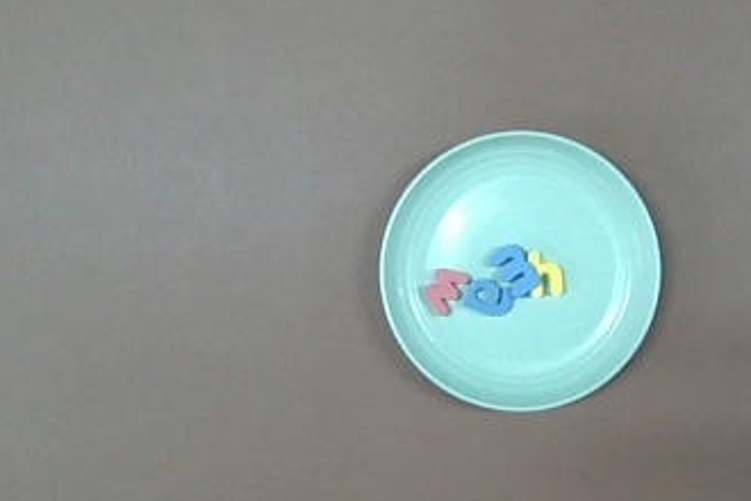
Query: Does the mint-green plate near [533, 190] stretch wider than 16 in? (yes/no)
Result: No.
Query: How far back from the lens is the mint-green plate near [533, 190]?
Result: 643 mm.
